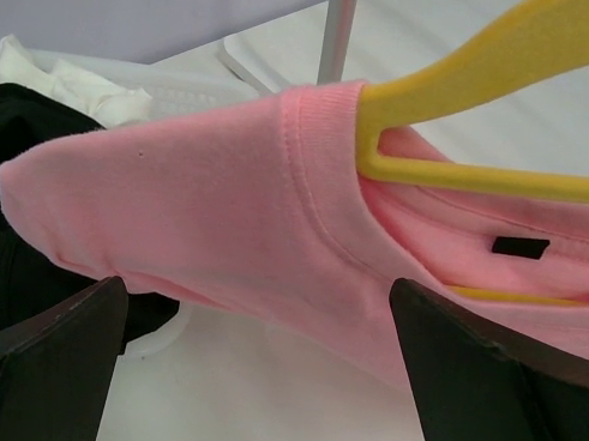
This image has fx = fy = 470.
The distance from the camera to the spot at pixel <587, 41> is 10 cm.
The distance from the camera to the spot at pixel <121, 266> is 18 cm.
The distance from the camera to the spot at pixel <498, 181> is 12 cm.
